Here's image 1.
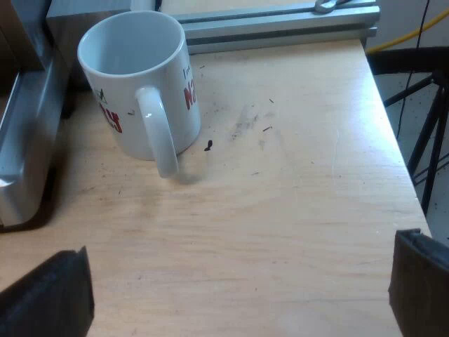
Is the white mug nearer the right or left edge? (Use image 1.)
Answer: left
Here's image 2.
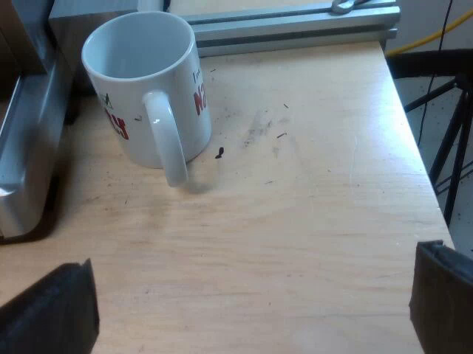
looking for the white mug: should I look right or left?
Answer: left
